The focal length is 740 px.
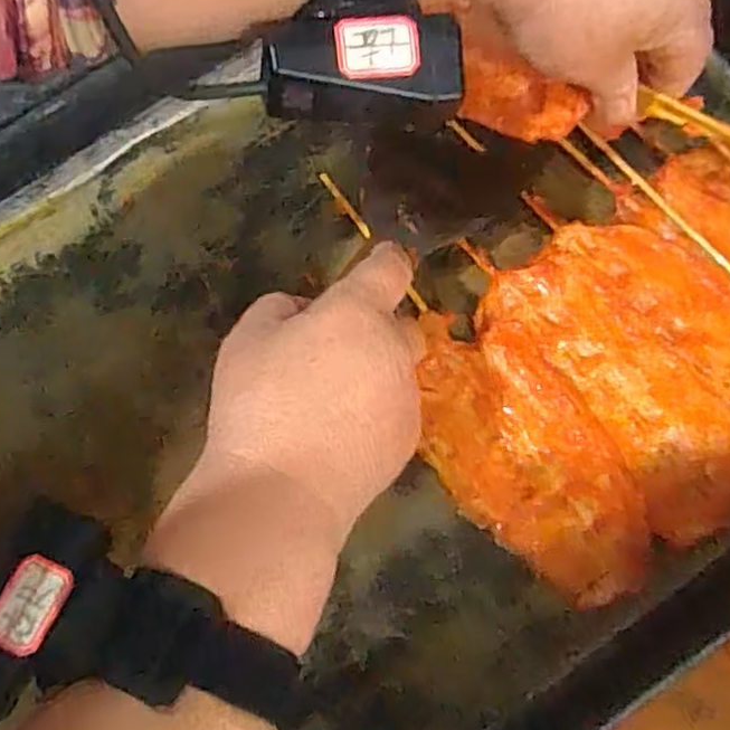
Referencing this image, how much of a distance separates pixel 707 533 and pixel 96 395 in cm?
31.2

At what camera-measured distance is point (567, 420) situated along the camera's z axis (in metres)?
0.362

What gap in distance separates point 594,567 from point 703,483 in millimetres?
66

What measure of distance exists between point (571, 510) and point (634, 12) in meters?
0.212

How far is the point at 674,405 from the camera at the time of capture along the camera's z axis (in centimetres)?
36.6

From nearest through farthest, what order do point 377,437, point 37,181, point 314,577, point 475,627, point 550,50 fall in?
1. point 314,577
2. point 377,437
3. point 550,50
4. point 475,627
5. point 37,181

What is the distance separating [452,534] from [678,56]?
23.2 cm

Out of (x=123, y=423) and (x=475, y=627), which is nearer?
(x=475, y=627)

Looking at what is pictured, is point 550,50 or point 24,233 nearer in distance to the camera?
point 550,50

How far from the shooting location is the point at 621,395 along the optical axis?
0.370 metres

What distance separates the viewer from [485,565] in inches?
13.88

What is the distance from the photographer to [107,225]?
1.395 feet

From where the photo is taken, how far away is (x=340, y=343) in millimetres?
267

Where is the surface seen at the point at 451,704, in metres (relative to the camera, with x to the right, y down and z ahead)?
(0.039, 0.154, 0.334)

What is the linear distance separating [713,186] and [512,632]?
0.831 feet

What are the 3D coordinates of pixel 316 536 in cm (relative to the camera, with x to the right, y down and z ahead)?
(-1.6, 5.6, 24.0)

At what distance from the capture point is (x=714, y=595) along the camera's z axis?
1.111ft

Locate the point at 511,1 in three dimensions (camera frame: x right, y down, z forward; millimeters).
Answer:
(56, -139, 291)

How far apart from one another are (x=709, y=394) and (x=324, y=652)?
0.222 meters

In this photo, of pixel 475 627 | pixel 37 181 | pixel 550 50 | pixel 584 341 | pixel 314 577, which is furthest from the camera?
pixel 37 181

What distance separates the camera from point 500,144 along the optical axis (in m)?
0.423

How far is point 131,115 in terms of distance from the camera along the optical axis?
425mm

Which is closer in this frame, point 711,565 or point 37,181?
point 711,565
